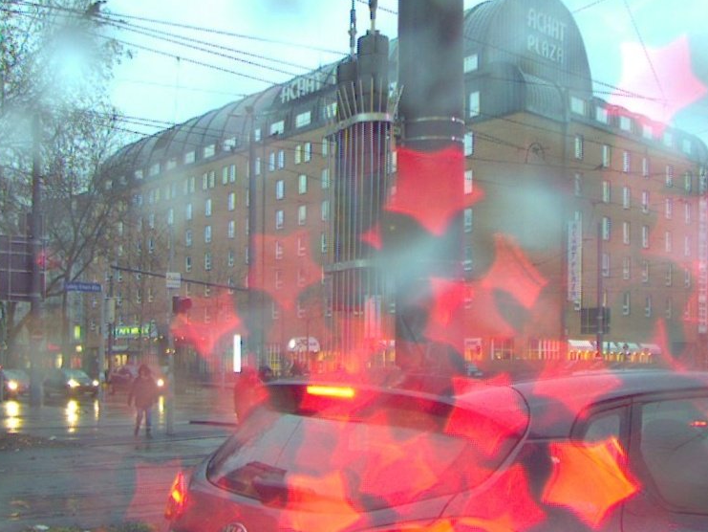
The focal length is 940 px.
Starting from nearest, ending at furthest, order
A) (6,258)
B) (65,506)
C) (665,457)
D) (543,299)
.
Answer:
(665,457) < (65,506) < (6,258) < (543,299)

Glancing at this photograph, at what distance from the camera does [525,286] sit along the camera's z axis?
70.0 m

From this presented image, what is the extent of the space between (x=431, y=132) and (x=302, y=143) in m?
0.86

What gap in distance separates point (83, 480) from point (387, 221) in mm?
7204

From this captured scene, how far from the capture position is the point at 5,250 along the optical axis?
3652cm

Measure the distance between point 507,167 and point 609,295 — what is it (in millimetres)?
15562

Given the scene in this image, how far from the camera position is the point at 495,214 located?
233 feet

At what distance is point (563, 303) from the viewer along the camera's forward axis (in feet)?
243

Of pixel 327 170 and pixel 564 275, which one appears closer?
pixel 327 170

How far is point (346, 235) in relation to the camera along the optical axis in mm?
6266

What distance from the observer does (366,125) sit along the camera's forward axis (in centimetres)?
632

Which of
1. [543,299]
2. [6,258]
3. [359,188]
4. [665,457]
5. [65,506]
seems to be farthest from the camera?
[543,299]

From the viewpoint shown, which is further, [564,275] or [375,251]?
[564,275]

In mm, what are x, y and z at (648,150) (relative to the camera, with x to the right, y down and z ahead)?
(24118, -9094, 85662)

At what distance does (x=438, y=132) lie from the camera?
6412 mm

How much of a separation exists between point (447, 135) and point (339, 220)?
896mm

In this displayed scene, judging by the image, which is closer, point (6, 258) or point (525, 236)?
point (6, 258)

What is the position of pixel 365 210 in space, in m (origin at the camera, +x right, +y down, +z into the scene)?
(0.05, -0.33, 6.19)

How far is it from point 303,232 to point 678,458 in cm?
355

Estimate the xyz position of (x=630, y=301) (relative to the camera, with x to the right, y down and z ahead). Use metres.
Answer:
(22.19, 3.02, 82.36)

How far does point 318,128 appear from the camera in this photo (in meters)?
6.43

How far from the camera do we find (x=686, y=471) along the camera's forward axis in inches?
127

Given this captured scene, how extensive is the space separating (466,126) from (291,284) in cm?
152
